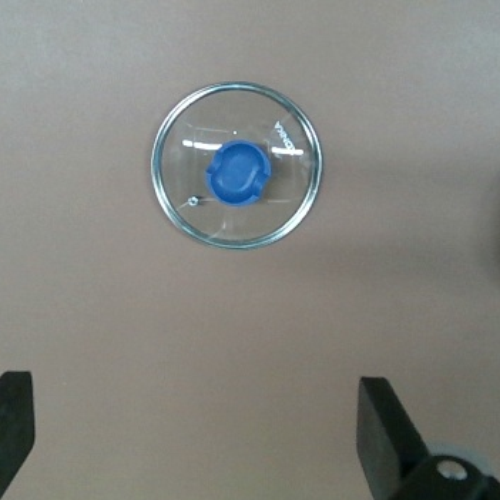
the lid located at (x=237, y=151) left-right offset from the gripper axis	1.5 cm to the right
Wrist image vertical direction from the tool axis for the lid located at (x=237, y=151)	up
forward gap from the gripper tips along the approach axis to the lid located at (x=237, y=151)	35.6 cm
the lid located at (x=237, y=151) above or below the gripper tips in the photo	above
